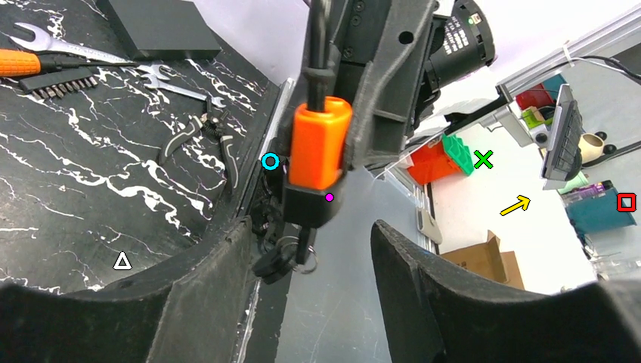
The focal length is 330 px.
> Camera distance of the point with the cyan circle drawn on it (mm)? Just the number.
580
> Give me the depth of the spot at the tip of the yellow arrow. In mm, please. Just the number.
2390
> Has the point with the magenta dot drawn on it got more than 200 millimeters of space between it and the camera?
no
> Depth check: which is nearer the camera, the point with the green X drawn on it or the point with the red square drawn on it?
point with the red square drawn on it
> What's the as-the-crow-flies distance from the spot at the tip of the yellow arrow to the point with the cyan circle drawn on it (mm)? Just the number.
2455
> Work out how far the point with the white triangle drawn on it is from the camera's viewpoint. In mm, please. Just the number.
356
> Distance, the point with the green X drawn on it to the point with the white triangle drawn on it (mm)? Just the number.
3091
